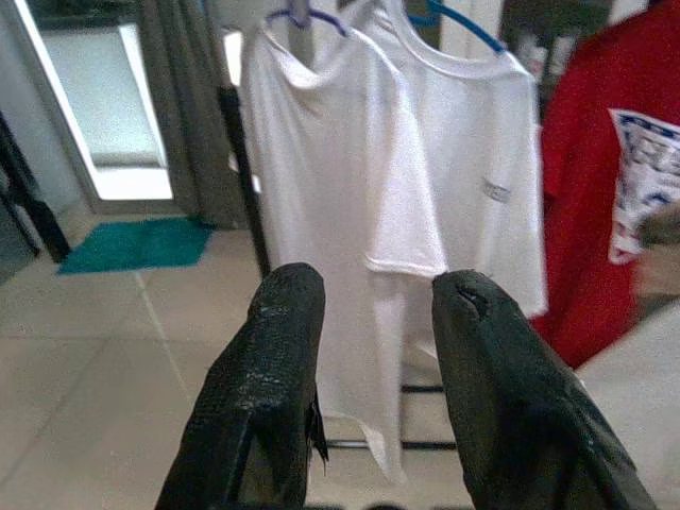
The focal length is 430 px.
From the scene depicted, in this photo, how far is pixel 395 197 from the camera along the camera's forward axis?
19.45 inches

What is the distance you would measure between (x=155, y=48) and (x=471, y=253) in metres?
1.12

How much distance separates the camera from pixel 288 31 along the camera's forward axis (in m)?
0.54

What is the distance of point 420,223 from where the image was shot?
507 mm

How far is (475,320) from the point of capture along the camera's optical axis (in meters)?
0.08

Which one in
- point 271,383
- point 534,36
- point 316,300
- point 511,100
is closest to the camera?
point 271,383

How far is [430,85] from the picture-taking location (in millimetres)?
506

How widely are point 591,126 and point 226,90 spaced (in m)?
0.52

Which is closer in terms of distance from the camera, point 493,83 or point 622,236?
point 493,83

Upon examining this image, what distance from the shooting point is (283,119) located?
0.61 metres

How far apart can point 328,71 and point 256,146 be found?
0.671 feet

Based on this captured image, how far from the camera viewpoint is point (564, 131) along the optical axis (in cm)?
67.0

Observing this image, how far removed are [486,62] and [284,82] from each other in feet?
0.84

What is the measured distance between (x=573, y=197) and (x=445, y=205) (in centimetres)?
28.0

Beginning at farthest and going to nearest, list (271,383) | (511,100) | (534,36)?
(534,36) → (511,100) → (271,383)

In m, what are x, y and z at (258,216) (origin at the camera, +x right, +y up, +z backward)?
(-0.137, 0.059, -0.691)

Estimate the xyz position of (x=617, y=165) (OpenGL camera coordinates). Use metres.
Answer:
(0.399, 0.129, -0.639)

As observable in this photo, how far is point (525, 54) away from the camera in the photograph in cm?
106.0

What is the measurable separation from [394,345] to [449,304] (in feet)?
1.91

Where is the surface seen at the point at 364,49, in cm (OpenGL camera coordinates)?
(2.0, 21.2, -45.2)

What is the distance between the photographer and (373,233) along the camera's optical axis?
20.66 inches

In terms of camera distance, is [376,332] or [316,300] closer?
[316,300]

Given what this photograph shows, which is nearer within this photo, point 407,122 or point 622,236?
point 407,122
